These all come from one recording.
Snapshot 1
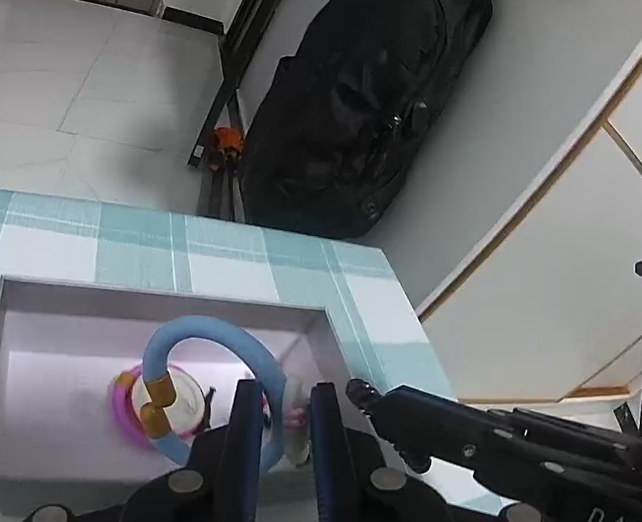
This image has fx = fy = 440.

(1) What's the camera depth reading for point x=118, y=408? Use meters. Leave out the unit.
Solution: 0.199
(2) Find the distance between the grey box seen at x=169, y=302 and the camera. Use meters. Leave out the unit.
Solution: 0.214
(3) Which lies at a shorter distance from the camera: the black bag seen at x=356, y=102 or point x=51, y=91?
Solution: black bag seen at x=356, y=102
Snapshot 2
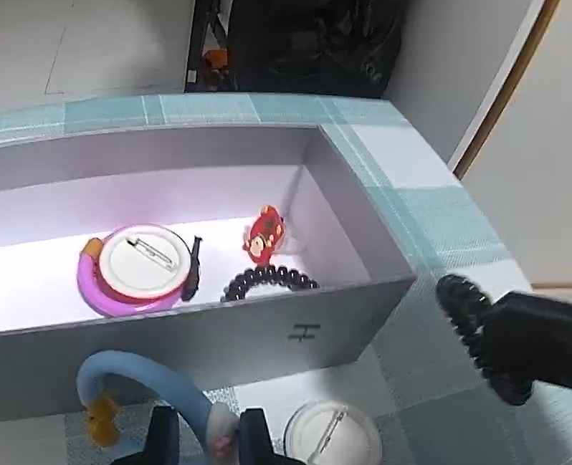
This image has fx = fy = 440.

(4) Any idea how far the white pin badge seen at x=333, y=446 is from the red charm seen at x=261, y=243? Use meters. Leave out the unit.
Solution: 0.103
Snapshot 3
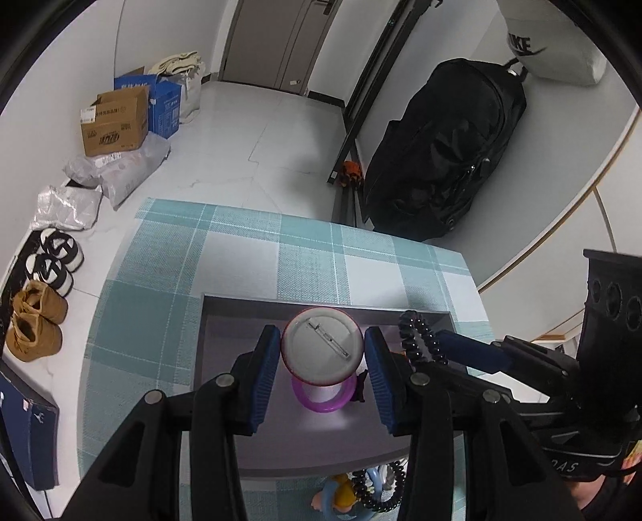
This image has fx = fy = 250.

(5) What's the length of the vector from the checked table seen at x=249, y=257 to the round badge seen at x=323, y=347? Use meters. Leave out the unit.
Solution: 0.136
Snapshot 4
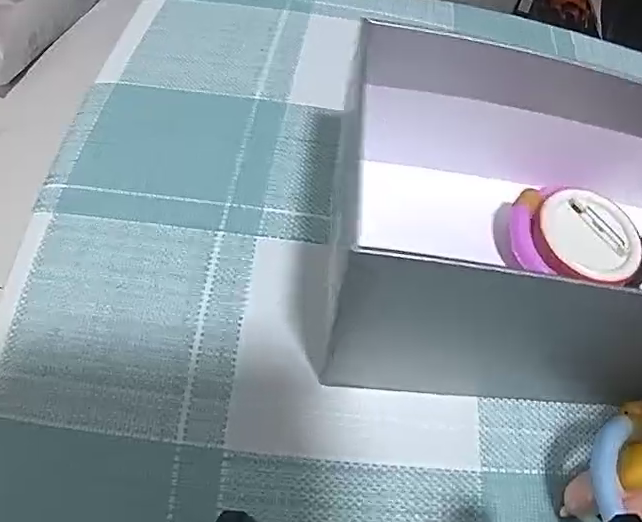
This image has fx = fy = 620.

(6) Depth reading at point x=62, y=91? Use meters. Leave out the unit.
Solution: 0.873
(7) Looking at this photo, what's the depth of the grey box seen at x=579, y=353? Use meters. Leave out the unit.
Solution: 0.156
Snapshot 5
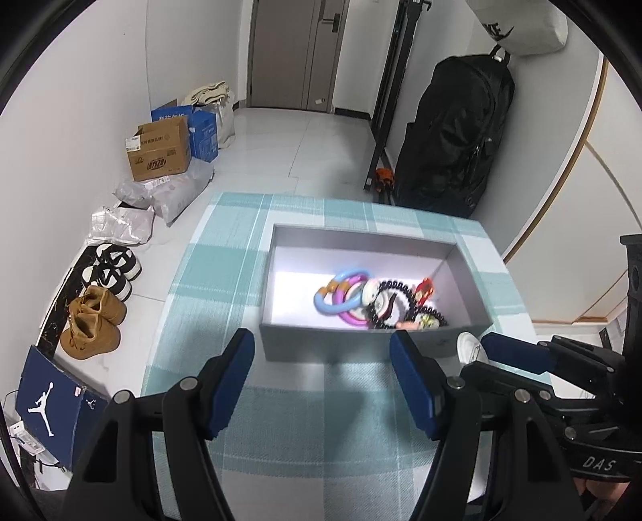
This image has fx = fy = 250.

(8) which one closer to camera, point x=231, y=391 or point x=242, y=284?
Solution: point x=231, y=391
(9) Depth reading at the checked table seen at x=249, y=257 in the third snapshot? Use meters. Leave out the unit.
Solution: 0.224
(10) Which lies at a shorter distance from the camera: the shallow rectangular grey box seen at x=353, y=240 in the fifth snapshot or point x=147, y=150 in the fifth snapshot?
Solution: shallow rectangular grey box seen at x=353, y=240 in the fifth snapshot
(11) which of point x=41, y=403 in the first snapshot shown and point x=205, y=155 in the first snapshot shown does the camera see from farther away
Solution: point x=205, y=155 in the first snapshot shown
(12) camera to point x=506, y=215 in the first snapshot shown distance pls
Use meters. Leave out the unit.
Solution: 0.445
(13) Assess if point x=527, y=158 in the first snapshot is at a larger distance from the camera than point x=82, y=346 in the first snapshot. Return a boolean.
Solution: true
